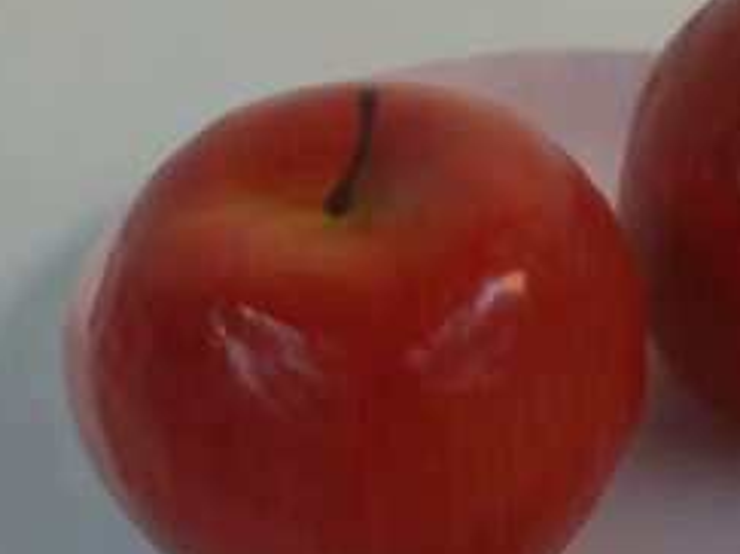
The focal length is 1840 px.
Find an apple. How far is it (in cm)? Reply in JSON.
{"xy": [366, 336], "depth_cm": 23.7}
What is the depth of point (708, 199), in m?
0.27
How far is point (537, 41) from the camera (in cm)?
42.4
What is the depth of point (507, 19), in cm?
43.2
